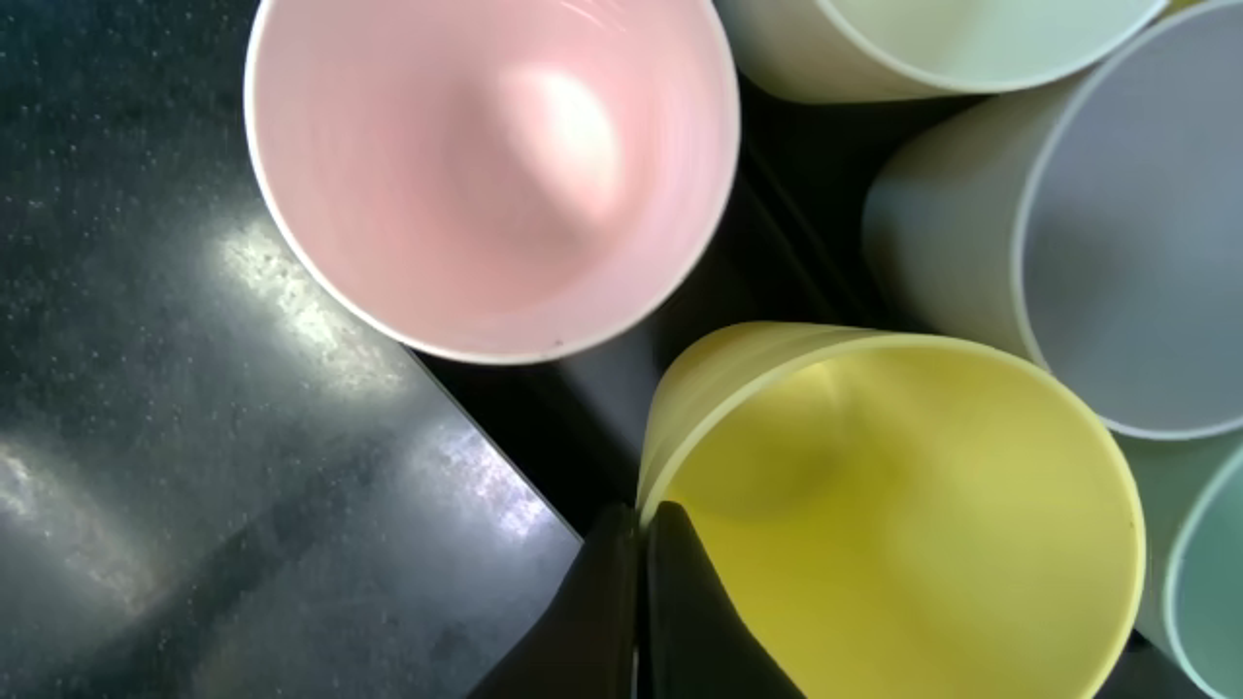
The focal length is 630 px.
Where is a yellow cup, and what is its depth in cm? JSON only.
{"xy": [913, 507], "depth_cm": 13.6}
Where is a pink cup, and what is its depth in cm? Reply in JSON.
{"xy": [498, 166], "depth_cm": 16.1}
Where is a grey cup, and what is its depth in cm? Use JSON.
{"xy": [1146, 253], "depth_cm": 14.2}
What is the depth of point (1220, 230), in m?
0.134
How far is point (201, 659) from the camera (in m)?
0.205
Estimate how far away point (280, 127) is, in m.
0.100
